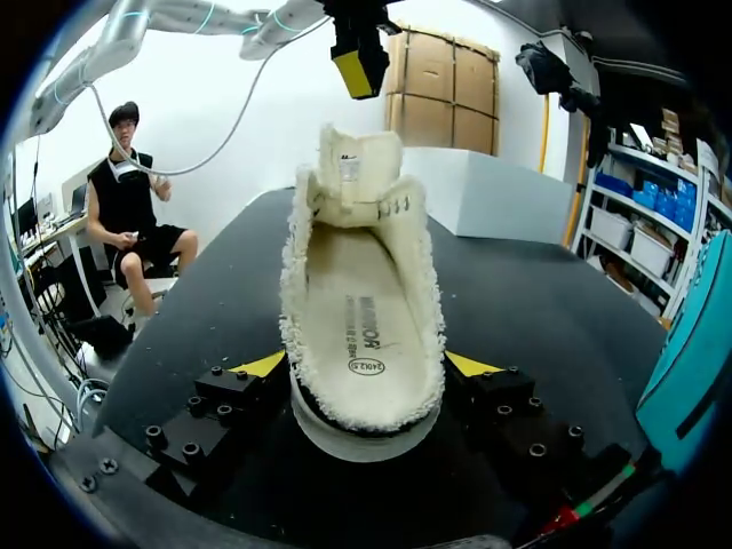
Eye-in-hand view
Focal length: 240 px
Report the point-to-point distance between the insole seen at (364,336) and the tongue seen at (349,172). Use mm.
130 mm
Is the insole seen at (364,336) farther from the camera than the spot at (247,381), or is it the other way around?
the insole seen at (364,336)
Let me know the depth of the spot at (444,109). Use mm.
1220 mm
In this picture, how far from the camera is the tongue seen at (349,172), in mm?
185 mm
